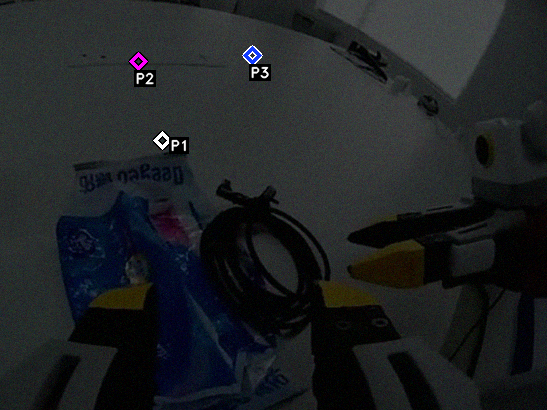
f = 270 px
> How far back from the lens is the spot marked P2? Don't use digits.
thirty-three centimetres
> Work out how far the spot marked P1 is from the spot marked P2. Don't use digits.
twenty centimetres
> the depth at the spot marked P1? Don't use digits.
twenty-five centimetres
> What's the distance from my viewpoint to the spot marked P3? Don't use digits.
fifty-six centimetres
